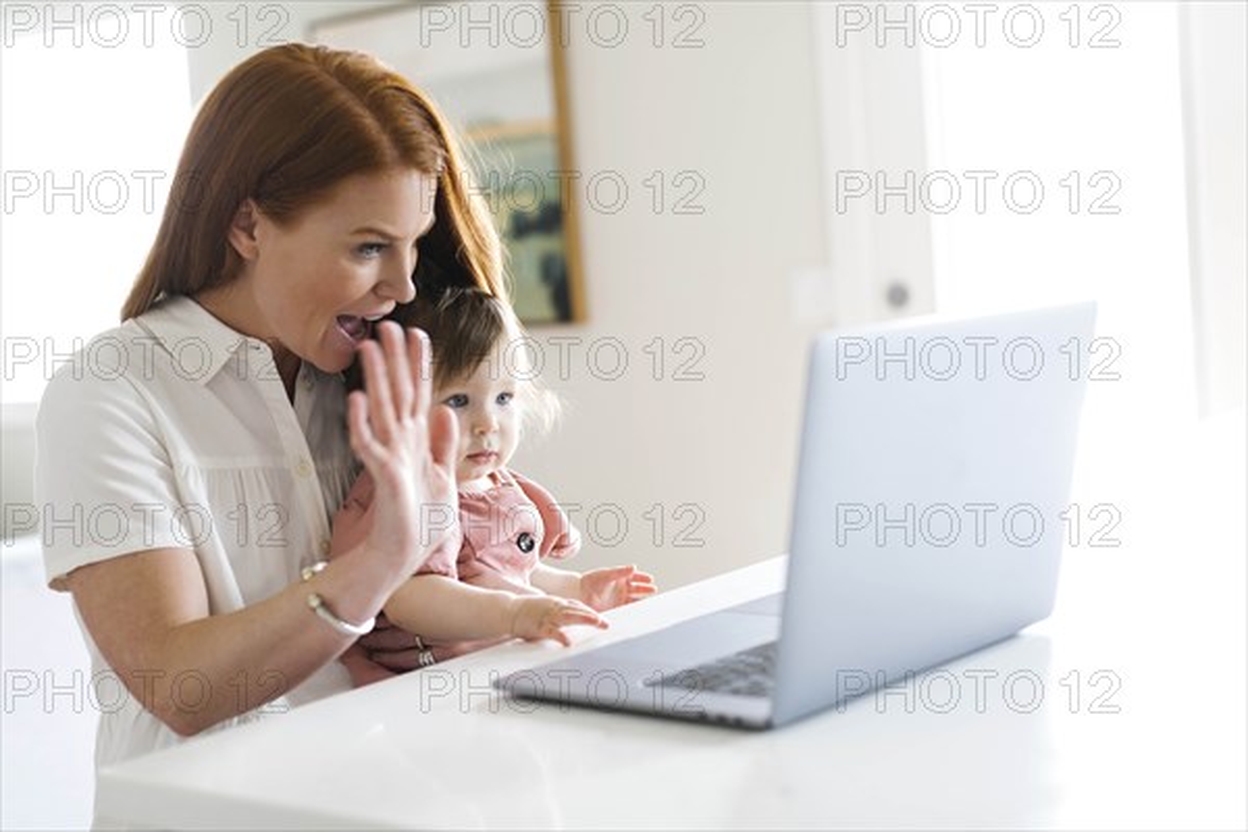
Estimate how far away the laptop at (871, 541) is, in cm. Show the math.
Edges: (494, 684), (1076, 461)
Real size ≈ 36.2 cm
Size in pixels = √((1076 - 494)² + (684 - 461)²) = 623 px
Focal length ≈ 2770 px
Depth = focal length · real size / size in pixels = 2770 · 36.2 / 623 = 161.0 cm
